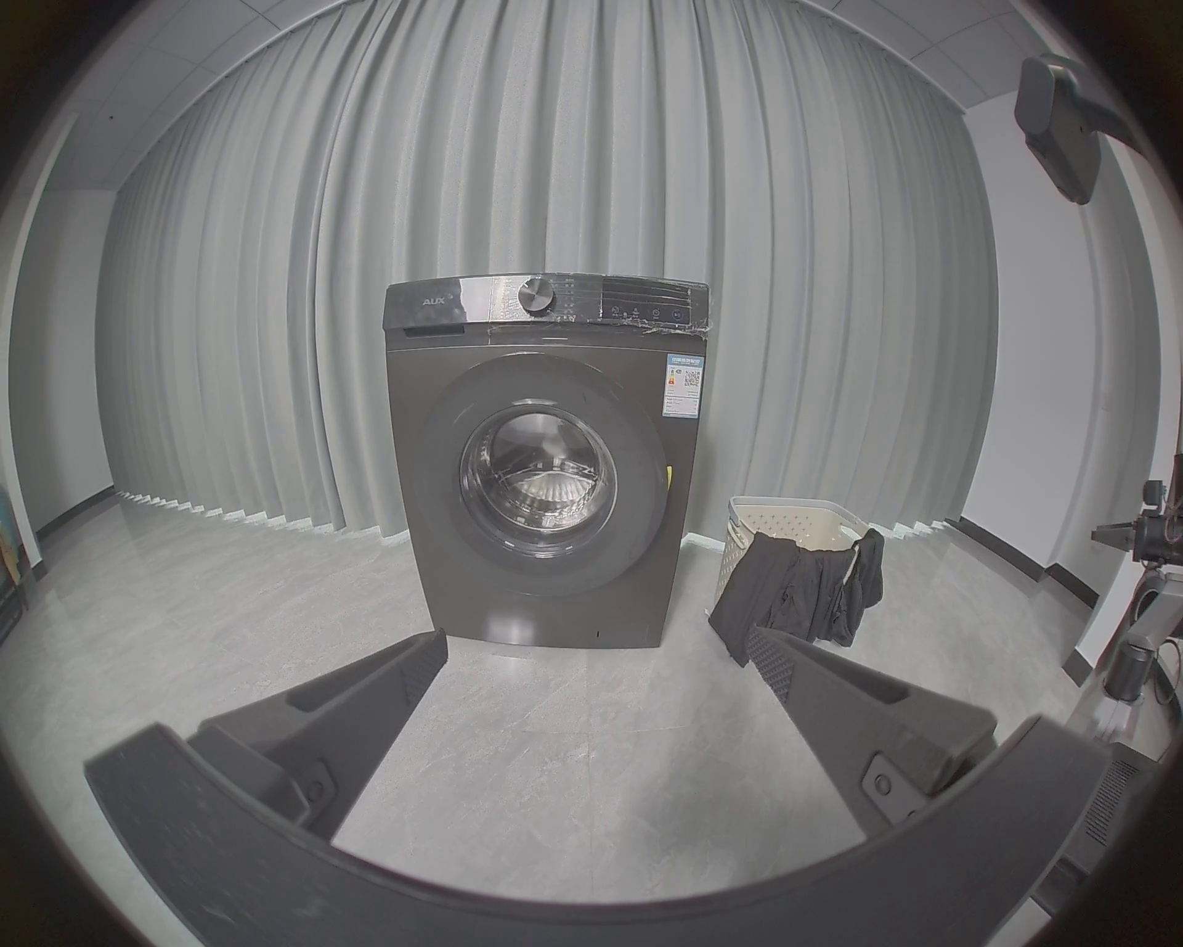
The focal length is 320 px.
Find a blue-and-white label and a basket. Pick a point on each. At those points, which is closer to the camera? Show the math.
Blue-and-white label: pixel (684, 370), depth ≈ 53.7 cm
Basket: pixel (815, 524), depth ≈ 87.7 cm
Depths: 53.7 < 87.7
Answer: blue-and-white label
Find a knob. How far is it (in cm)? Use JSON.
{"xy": [536, 294], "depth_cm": 48.3}
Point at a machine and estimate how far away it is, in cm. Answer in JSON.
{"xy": [544, 399], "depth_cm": 53.0}
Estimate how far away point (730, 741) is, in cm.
51.8
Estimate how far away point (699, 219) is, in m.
0.873
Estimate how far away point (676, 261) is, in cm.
96.6
